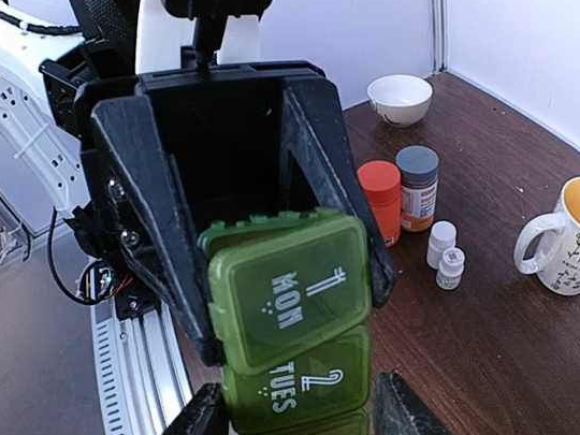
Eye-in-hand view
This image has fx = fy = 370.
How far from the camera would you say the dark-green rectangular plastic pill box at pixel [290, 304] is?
about 2.9 inches

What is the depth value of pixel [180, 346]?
about 16.7 inches

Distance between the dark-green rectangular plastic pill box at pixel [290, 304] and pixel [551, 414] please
about 15.0 inches

